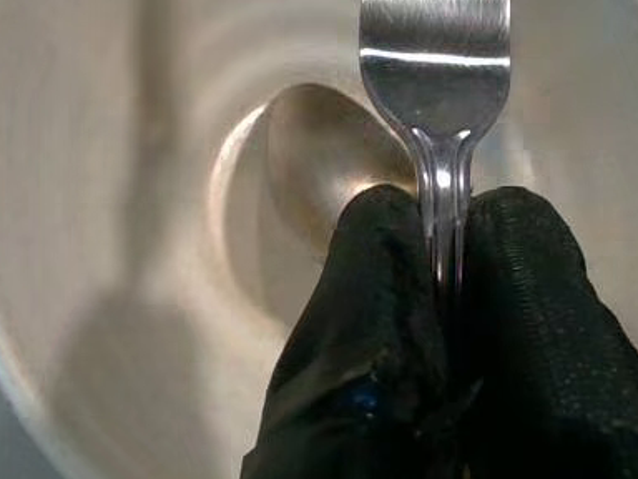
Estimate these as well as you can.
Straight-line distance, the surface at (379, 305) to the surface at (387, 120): 2 inches.
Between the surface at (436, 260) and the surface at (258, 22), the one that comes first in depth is the surface at (436, 260).
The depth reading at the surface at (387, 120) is 4 inches.
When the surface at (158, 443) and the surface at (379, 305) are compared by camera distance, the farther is the surface at (158, 443).
